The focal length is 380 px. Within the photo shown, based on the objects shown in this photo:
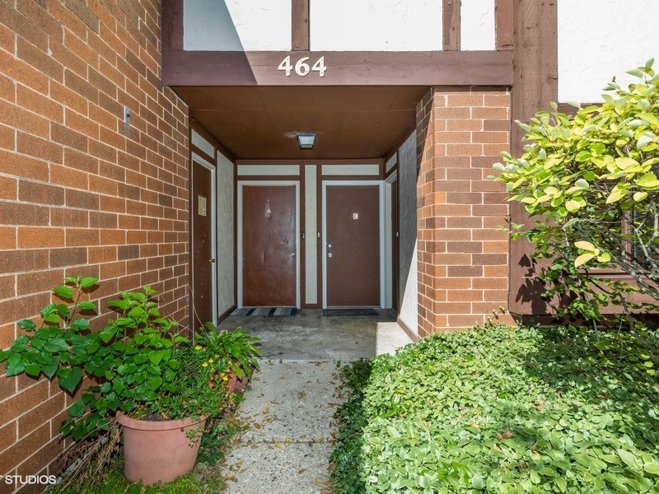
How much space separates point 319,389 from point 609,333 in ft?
7.53

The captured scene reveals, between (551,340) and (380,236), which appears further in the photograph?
(380,236)

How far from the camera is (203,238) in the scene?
4.53m

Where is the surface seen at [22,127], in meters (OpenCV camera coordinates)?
(-1.38, -0.54, 1.69)

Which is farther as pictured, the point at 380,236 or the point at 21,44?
the point at 380,236

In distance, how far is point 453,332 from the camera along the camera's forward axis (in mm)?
3179

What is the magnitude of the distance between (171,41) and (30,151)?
6.25 ft

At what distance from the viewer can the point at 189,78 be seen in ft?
10.4

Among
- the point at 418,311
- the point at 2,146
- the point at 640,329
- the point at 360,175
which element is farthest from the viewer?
the point at 360,175

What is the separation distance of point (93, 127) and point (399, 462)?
8.13 ft

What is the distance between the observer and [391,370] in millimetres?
2823

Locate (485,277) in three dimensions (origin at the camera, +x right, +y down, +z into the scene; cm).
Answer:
(131, 26, 320)

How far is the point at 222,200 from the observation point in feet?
17.9

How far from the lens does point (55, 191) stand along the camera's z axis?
75.0 inches

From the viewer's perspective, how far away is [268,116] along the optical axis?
13.3 feet

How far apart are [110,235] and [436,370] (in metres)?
2.30

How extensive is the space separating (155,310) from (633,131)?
2370mm

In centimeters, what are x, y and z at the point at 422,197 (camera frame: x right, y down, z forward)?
(88, -47, 360)

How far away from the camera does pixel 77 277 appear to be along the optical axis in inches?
80.0

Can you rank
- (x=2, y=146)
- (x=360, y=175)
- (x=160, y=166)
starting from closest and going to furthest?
1. (x=2, y=146)
2. (x=160, y=166)
3. (x=360, y=175)

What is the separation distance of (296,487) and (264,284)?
175 inches

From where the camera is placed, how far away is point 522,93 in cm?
309

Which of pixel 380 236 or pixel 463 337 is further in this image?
pixel 380 236
